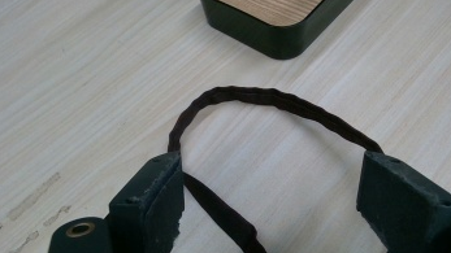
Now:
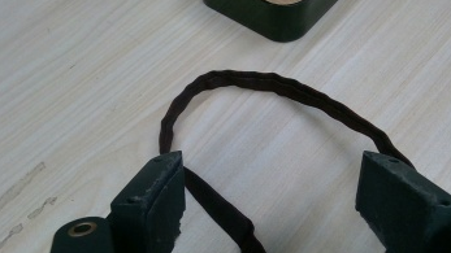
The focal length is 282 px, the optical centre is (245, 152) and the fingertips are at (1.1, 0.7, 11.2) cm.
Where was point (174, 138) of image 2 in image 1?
[181, 149]
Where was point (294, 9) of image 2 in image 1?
[292, 30]
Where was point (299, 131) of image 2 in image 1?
[298, 143]
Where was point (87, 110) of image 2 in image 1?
[100, 124]
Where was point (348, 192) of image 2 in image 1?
[345, 199]
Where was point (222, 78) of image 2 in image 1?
[226, 93]
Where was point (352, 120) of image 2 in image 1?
[347, 131]
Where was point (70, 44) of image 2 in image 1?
[84, 63]
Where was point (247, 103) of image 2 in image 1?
[249, 116]
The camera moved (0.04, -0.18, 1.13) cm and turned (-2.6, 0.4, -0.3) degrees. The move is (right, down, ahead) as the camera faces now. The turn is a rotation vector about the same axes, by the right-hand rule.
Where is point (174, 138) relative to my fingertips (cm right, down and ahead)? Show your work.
Same point in image 1: (181, 149)
Lens distortion: small
With the camera's turn undone = (181, 149) rotated by (2.6, -0.4, 0.3) degrees = (179, 136)
Disparity in x = 179 - 174 = 5 px, too small to triangulate
Estimated depth: about 17.5 cm
Right of the camera = (x - centre x) * depth / focal length = (174 - 245) * 17.5 / 282 = -4.4 cm
Down from the camera = (y - centre y) * depth / focal length = (138 - 152) * 17.5 / 282 = -0.9 cm
Offset = (right, down, depth) - fingertips = (-4.4, -0.9, 17.5) - (1.1, 0.7, 11.2) = (-5.5, -1.6, 6.3) cm
If I closed now, would that point be between the fingertips? no
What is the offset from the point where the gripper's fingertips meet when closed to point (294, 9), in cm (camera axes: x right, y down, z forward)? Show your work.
Same point in image 1: (292, 30)
Lens distortion: small
With the camera's turn undone = (292, 30) rotated by (2.6, -0.4, 0.3) degrees = (292, 15)
Disparity in y = 15 - 9 = 6 px, too small to triangulate
Estimated depth: about 17.5 cm
Right of the camera = (x - centre x) * depth / focal length = (294 - 245) * 17.5 / 282 = 3.0 cm
Down from the camera = (y - centre y) * depth / focal length = (9 - 152) * 17.5 / 282 = -8.9 cm
Offset = (right, down, depth) - fingertips = (3.0, -8.9, 17.5) - (1.1, 0.7, 11.2) = (1.9, -9.6, 6.3) cm
If I closed now, would that point be between the fingertips? no
